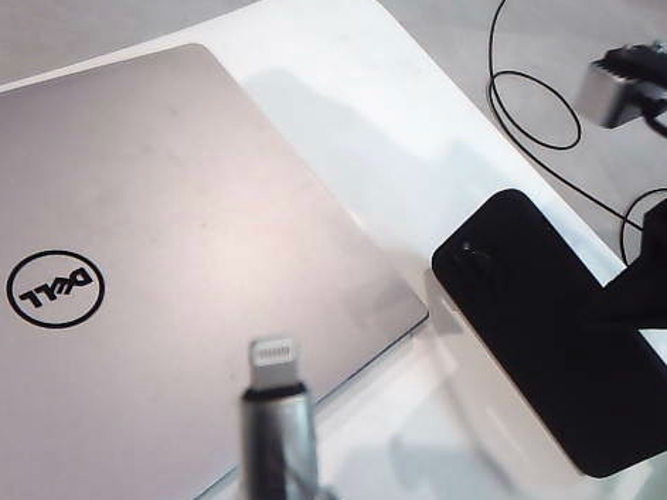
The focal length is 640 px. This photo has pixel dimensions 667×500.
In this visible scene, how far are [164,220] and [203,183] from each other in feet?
0.112

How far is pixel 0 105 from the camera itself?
1.105 feet

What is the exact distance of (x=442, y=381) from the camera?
0.370 metres

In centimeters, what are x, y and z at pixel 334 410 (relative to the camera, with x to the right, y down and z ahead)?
(0.1, 8.4, 33.6)

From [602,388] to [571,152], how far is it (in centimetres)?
154.0

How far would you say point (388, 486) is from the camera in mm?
325

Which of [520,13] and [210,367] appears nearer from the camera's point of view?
[210,367]

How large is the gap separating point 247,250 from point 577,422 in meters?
0.209

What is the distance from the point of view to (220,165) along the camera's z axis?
0.370m

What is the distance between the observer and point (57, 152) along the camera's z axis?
0.335m

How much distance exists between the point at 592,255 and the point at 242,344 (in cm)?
29.0

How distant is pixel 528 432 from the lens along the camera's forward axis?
0.372 m

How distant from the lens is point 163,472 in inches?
10.71

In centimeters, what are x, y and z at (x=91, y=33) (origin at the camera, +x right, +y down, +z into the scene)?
(-49.5, -44.3, 134.4)

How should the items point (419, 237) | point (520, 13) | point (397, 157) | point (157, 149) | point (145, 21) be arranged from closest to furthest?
point (157, 149), point (419, 237), point (397, 157), point (145, 21), point (520, 13)

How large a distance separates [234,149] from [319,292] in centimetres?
10.1

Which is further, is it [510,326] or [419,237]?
[419,237]

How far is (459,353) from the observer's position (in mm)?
385

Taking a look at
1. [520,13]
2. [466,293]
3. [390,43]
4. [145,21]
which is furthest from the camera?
[520,13]

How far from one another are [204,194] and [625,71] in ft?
0.718

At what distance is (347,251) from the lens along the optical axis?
0.372 metres

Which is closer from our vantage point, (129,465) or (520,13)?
(129,465)

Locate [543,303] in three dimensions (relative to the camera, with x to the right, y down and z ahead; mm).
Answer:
(117, 30, 355)
